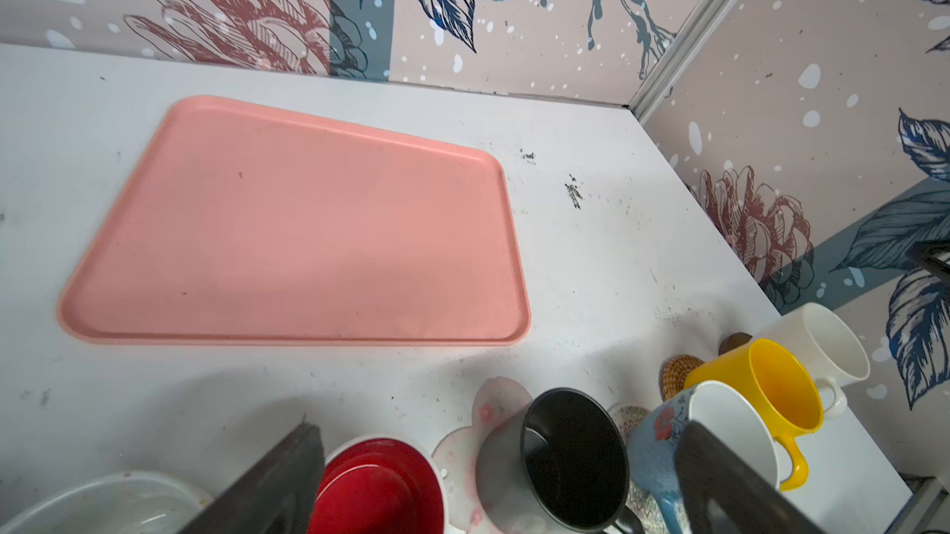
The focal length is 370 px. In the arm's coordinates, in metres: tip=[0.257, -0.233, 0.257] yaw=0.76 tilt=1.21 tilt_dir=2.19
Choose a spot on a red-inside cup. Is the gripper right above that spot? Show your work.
Red-inside cup: at (379, 515)
Going straight down, the gripper lands at: (374, 526)
Offset right in the picture ≈ 0.003 m
Offset up in the picture ≈ 0.006 m
Picture right, in the arm's axes = (cos(yaw), sin(yaw)) = (cos(0.76), sin(0.76)) = (0.725, 0.689)
Picture up, in the arm's axes = (-sin(yaw), cos(yaw)) = (-0.689, 0.725)
Move = offset right · picture right + offset up · picture up = 0.003 · (0.725, 0.689) + 0.006 · (-0.689, 0.725) = (-0.002, 0.006) m
New position = tip + move = (0.257, -0.233) + (-0.002, 0.006) = (0.255, -0.227) m
Distance to move = √((-0.002)² + 0.006²) = 0.006 m
Lined up (within 0.02 m)? 0.006 < 0.02, so yes
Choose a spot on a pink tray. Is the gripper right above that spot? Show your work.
Pink tray: at (288, 227)
Going straight down, the gripper lands at: (374, 526)
Offset right in the picture ≈ -0.129 m
Offset up in the picture ≈ 0.223 m
Picture right, in the arm's axes = (cos(yaw), sin(yaw)) = (cos(0.76), sin(0.76)) = (0.725, 0.689)
Picture up, in the arm's axes = (-sin(yaw), cos(yaw)) = (-0.689, 0.725)
Move = offset right · picture right + offset up · picture up = -0.129 · (0.725, 0.689) + 0.223 · (-0.689, 0.725) = (-0.247, 0.073) m
New position = tip + move = (0.257, -0.233) + (-0.247, 0.073) = (0.010, -0.160) m
Distance to move = √((-0.247)² + 0.073²) = 0.258 m
Lined up (within 0.02 m)? 0.258 ≥ 0.02, so no
